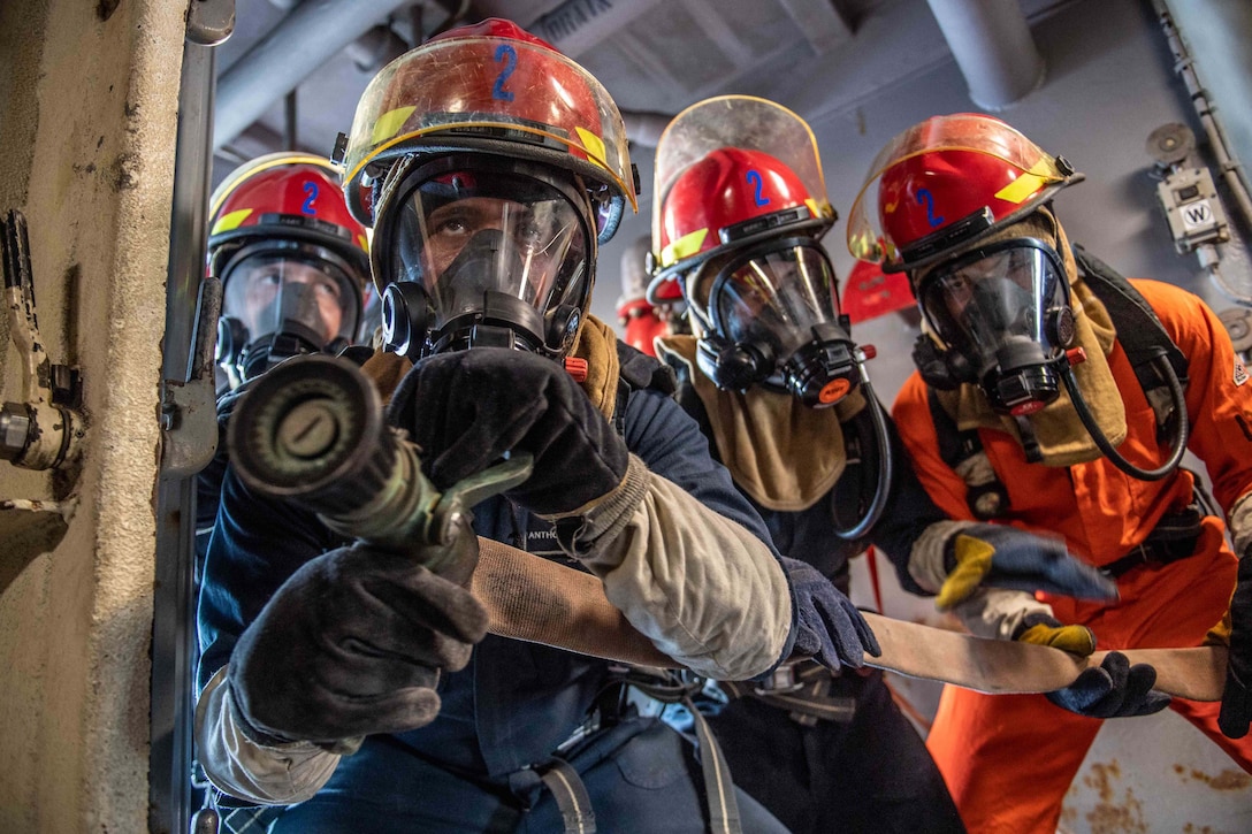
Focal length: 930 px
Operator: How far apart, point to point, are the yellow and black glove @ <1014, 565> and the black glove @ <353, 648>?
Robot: 0.854 meters.
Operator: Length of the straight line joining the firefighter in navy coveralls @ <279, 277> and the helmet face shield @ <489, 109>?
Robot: 0.674 meters.
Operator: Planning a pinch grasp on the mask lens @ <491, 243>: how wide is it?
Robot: 0.184 meters.
